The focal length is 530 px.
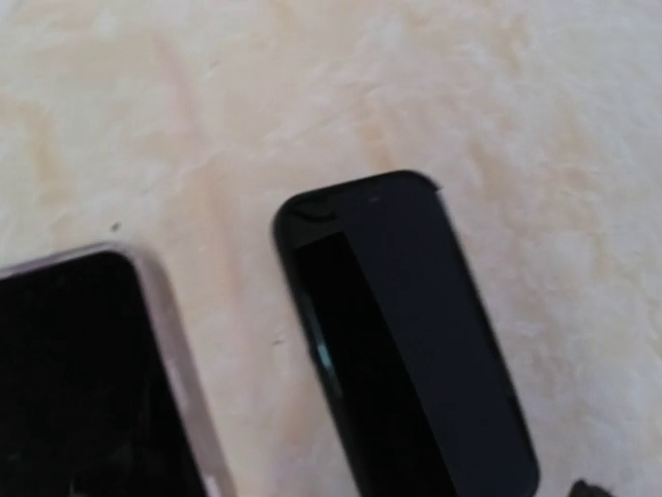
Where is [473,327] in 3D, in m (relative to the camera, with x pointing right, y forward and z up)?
(0.061, 0.214, -0.033)

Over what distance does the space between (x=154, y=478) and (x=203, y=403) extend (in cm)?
3.2

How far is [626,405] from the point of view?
239 mm

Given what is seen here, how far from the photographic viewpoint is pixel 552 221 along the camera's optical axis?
25.7 cm

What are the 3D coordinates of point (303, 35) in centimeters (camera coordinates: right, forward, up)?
(-1.1, 24.5, 10.3)

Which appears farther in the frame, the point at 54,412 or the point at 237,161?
the point at 237,161

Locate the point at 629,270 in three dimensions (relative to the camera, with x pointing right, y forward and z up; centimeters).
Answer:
(16.6, 26.4, -1.2)

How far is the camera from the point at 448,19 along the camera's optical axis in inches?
10.92

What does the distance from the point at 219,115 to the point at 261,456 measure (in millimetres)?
140

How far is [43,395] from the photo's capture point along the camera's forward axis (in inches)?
6.56

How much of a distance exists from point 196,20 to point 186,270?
4.72 inches

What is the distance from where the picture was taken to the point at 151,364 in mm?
179

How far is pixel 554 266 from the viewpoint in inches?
9.82

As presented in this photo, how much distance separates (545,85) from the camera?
0.935 feet

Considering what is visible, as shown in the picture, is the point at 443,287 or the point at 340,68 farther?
the point at 340,68

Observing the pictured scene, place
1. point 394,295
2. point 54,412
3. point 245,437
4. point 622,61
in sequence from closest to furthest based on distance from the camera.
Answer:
point 54,412, point 245,437, point 394,295, point 622,61

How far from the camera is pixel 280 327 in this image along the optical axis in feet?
0.66

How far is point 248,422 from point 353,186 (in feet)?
0.34

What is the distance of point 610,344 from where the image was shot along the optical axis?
0.809 ft

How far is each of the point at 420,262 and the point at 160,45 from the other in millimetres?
149

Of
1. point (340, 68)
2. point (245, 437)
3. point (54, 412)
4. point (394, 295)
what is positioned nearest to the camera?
point (54, 412)

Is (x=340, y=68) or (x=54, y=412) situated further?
(x=340, y=68)

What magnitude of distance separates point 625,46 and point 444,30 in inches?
6.03
